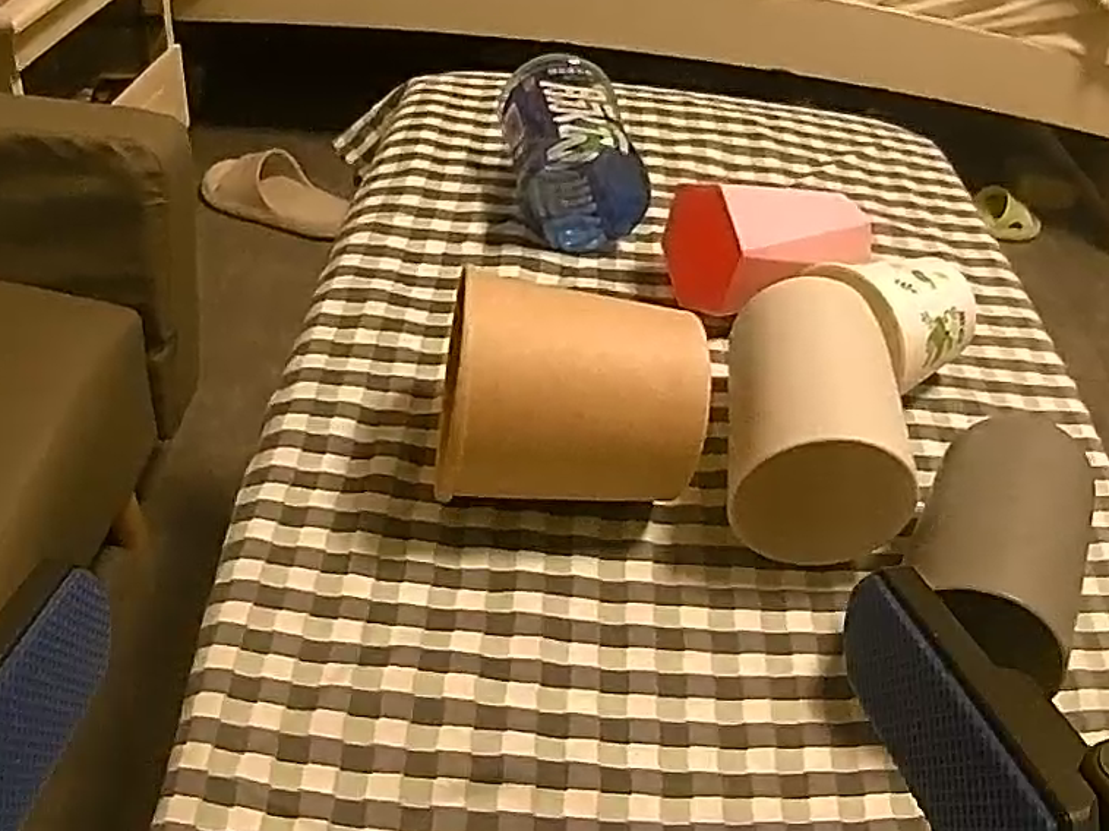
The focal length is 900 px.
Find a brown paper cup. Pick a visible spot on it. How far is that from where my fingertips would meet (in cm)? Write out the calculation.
Where the fingertips would meet: at (471, 551), depth: about 13.1 cm
Brown paper cup: at (568, 394), depth: about 29.7 cm
Ahead = object depth - fingertip depth = 29.7 - 13.1 = 16.6 cm
Right of the fingertips: about 3.2 cm
Down from the fingertips: about -0.9 cm
Distance = sqrt(ahead^2 + right^2 + down^2) = sqrt(16.6^2 + 3.2^2 + (-0.9)^2) = 16.9 cm
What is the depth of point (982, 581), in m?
0.236
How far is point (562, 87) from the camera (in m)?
0.480
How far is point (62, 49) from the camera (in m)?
1.203
